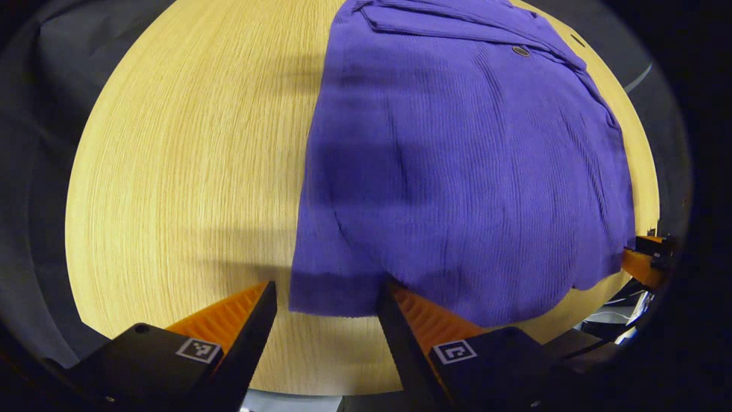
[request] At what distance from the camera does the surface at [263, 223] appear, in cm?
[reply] 15.2 cm
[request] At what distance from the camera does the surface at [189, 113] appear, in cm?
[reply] 15.7 cm
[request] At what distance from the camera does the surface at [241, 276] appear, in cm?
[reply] 14.6 cm
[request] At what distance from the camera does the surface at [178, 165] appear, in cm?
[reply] 15.0 cm
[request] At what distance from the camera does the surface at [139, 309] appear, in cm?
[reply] 12.7 cm
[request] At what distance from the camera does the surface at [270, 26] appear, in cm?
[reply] 17.9 cm
